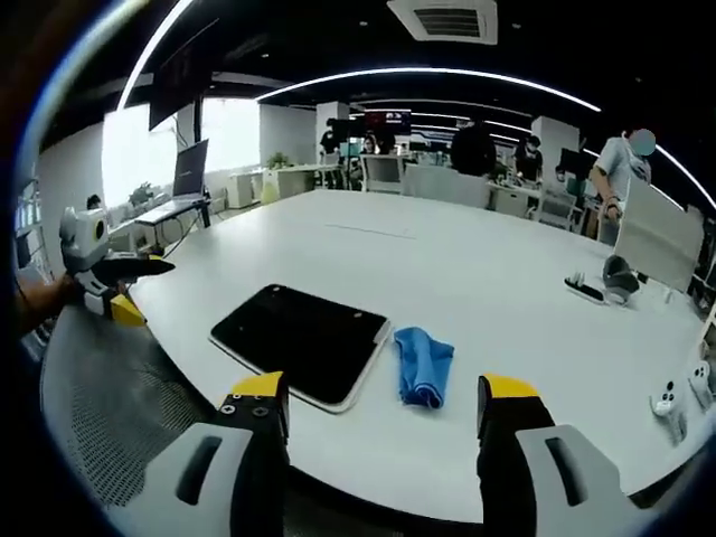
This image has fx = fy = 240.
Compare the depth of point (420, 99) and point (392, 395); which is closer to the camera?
Point (392, 395)
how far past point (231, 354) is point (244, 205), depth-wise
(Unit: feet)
12.4 feet
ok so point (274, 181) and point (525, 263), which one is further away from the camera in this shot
Point (274, 181)
